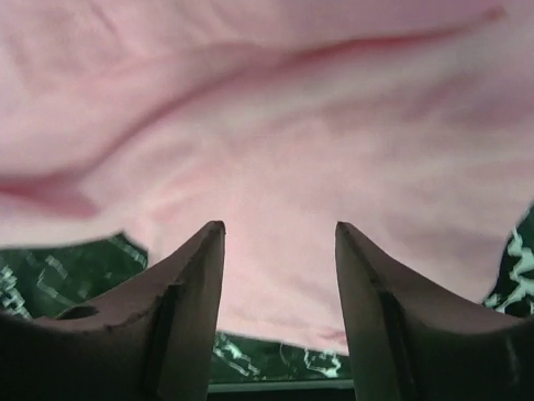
Query: What distance is the pink cloth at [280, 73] from the robot's fingertips? In cm, please. Round it. Say it as you would aloud.
Result: six centimetres
